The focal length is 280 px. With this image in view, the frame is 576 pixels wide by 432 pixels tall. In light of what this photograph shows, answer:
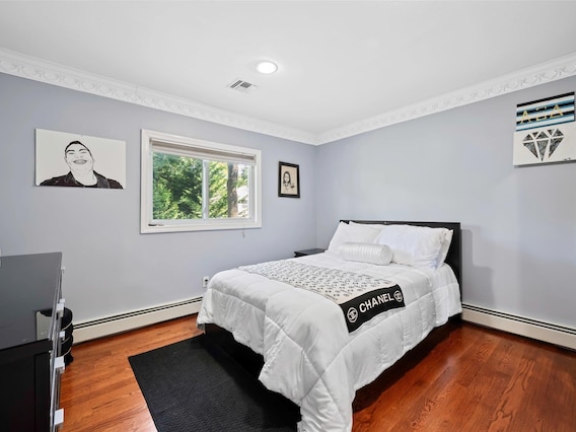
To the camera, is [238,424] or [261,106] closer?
[238,424]

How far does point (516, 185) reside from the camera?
2460mm

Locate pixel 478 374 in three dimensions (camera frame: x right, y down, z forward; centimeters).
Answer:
(135, 113, 193)

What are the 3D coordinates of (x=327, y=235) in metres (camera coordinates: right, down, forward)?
(0.61, 0.31, 4.25)

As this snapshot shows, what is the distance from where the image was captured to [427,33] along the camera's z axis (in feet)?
6.25

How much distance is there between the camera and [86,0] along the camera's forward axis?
163cm

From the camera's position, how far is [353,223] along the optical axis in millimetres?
3521

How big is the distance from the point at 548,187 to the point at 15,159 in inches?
171

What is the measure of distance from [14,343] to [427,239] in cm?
278

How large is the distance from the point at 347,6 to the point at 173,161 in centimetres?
230

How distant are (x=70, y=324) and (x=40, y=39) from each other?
2086mm

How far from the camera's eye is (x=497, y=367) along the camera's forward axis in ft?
6.59

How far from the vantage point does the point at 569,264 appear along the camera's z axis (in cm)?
221

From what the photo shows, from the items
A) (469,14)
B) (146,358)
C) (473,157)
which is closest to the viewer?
(469,14)

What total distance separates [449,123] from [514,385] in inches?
94.2

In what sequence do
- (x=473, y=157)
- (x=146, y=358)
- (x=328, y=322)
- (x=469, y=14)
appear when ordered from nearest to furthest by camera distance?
1. (x=328, y=322)
2. (x=469, y=14)
3. (x=146, y=358)
4. (x=473, y=157)

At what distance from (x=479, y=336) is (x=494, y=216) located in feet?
3.71

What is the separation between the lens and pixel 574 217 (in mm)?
2168

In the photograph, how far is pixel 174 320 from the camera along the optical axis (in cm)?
296

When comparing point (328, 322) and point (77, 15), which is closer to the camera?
point (328, 322)

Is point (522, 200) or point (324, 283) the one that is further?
point (522, 200)

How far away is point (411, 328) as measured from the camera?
1916 millimetres

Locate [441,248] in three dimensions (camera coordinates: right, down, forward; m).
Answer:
(1.47, 0.31, 2.60)
